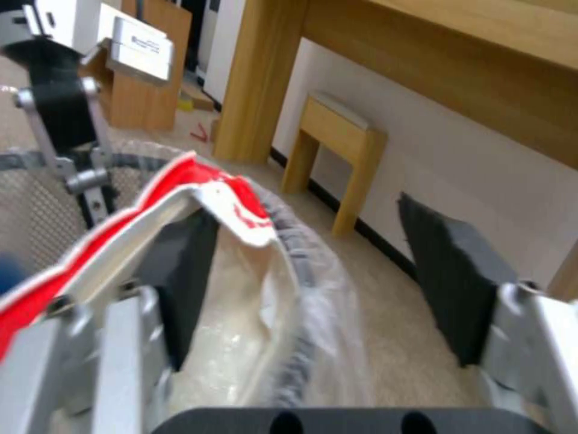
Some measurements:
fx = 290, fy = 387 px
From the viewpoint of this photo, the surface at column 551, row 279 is four feet away.
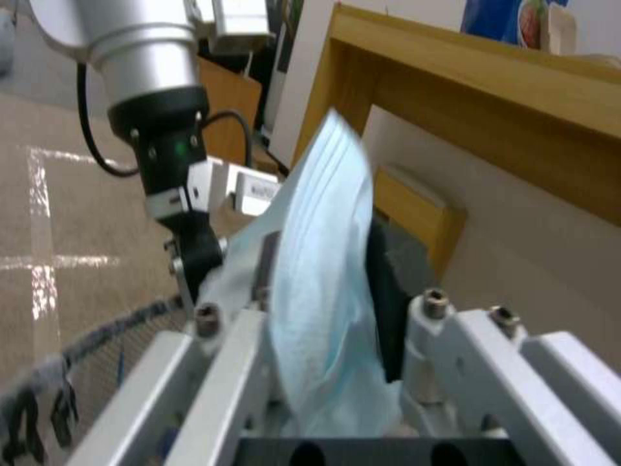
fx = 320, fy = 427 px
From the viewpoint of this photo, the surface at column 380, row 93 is five feet away.
